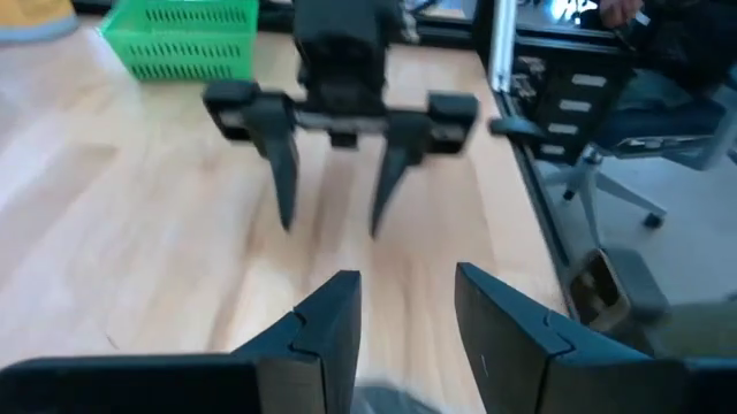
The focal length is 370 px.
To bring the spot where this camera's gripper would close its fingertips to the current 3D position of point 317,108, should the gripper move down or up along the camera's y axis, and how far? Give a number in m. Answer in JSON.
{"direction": "up", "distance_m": 0.087}

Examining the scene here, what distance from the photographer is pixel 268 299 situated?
243 millimetres

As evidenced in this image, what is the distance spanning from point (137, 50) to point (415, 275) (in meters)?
0.371

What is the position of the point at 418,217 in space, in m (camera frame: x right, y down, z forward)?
(0.038, 0.006, 0.302)

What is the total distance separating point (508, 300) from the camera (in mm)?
80

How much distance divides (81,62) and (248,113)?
1.157ft

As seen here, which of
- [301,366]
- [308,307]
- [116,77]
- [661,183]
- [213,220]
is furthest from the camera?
[661,183]

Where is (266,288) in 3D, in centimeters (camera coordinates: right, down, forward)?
(-7.0, 5.2, 24.9)

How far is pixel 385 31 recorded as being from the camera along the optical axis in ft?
0.743

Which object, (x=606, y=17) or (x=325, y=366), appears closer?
(x=325, y=366)

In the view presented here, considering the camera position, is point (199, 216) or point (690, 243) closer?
point (199, 216)

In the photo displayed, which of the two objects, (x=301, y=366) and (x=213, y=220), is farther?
(x=213, y=220)

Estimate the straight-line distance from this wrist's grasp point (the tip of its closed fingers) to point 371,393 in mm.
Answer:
123

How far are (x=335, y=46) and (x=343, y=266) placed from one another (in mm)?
144

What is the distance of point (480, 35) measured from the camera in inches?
20.14

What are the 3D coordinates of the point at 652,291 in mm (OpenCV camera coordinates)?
(155, 44, 203)

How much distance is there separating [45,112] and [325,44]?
1.082 ft

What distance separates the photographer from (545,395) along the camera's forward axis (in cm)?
6.1

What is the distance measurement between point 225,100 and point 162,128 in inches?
6.53

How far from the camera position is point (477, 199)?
0.322 meters

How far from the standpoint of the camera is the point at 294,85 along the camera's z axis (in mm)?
432

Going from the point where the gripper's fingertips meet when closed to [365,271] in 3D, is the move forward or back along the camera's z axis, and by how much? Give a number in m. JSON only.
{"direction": "forward", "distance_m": 0.154}

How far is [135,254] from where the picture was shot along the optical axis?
258 millimetres

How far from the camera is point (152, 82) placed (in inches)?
16.41

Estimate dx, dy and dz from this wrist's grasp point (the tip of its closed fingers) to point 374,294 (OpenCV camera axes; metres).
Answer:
(-0.008, 0.038, 0.142)

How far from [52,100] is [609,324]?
52.2 cm

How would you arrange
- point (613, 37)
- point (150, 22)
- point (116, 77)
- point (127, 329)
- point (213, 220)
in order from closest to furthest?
point (127, 329) → point (213, 220) → point (116, 77) → point (150, 22) → point (613, 37)
